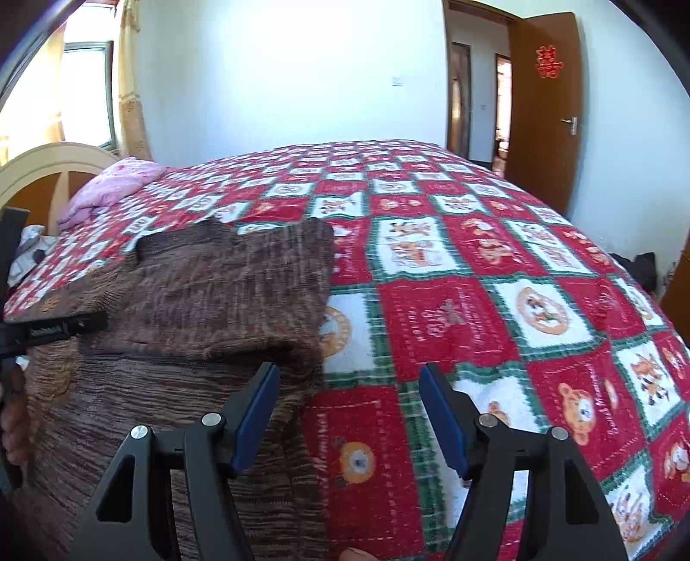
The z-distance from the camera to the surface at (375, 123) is 1732 millimetres.
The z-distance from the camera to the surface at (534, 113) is 1409 millimetres.
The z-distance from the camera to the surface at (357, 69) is 1445 millimetres.
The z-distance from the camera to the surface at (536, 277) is 214 millimetres.
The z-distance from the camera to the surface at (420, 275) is 231 millimetres.
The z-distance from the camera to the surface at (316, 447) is 119 millimetres.
